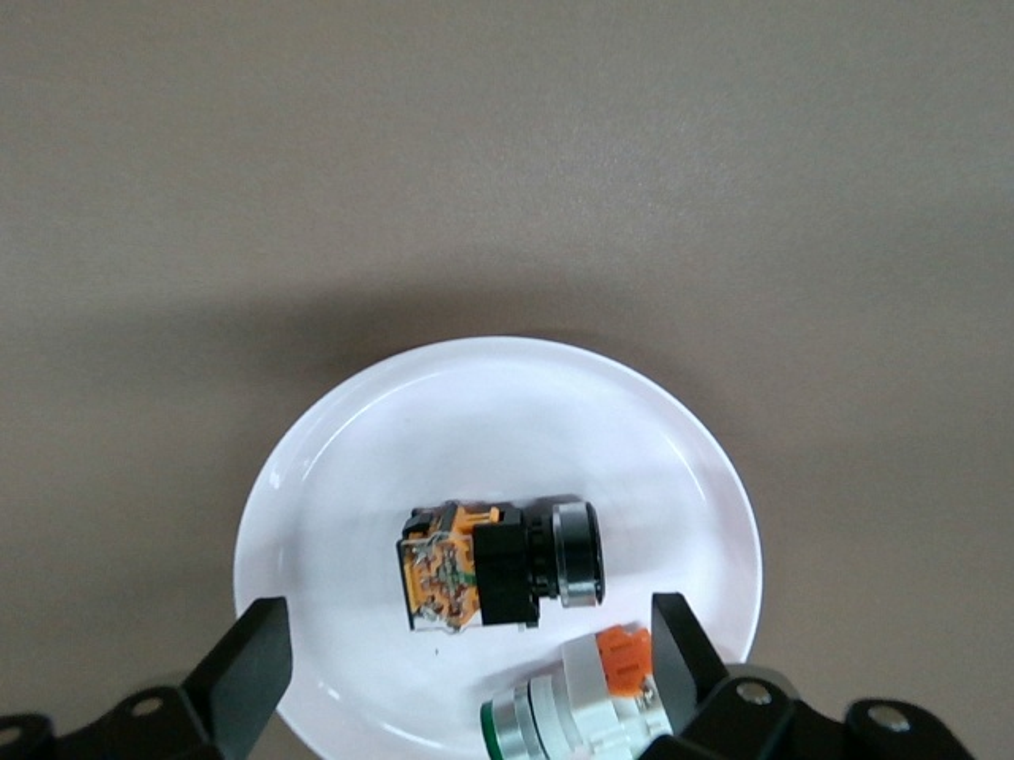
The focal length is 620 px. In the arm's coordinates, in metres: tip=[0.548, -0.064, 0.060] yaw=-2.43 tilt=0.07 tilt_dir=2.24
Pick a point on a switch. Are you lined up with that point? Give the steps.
Switch: pixel (499, 564)
Spot straight below the gripper: (477, 537)
Error right in the image ≈ 0.008 m
Error up in the image ≈ -0.007 m
Image right, in the arm's axes = (cos(yaw), sin(yaw)) = (cos(-2.43), sin(-2.43)) = (-0.757, -0.653)
Image up, in the arm's axes = (-sin(yaw), cos(yaw)) = (0.653, -0.757)
Move = error right × image right + error up × image up = 0.008 × (-0.757, -0.653) + (-0.007) × (0.653, -0.757) = (-0.011, 0.000) m
Goal = tip + move = (0.548, -0.064) + (-0.011, 0.000) = (0.537, -0.064) m
Length of the move = √((-0.011)² + 0.000²) = 0.011 m
Lined up (within 0.02 m)? 0.011 < 0.02, so yes
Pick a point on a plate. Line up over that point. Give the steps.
Plate: pixel (476, 420)
Spot straight below the gripper: (477, 537)
Error right in the image ≈ 0.000 m
Error up in the image ≈ 0.035 m
Image right, in the arm's axes = (cos(yaw), sin(yaw)) = (cos(-2.43), sin(-2.43)) = (-0.757, -0.653)
Image up, in the arm's axes = (-sin(yaw), cos(yaw)) = (0.653, -0.757)
Move = error right × image right + error up × image up = 0.000 × (-0.757, -0.653) + 0.035 × (0.653, -0.757) = (0.023, -0.026) m
Goal = tip + move = (0.548, -0.064) + (0.023, -0.026) = (0.571, -0.090) m
Length of the move = √(0.023² + (-0.026)²) = 0.035 m
Lined up before the move (within 0.02 m)? 0.035 ≥ 0.02, so no
